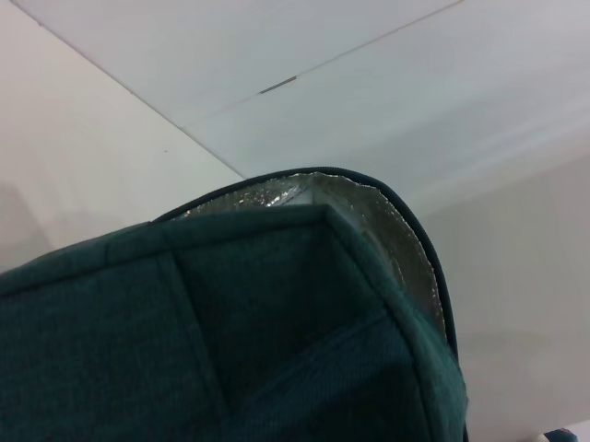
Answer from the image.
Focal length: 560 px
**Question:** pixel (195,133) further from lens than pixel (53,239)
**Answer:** yes

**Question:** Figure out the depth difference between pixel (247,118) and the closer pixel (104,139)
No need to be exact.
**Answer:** 198 mm

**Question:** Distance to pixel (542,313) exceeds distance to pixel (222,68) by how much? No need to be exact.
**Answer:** 881 mm

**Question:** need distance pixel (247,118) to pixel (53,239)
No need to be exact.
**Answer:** 357 mm

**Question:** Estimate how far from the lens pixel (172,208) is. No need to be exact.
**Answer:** 547 mm

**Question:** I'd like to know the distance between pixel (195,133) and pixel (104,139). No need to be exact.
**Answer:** 208 mm

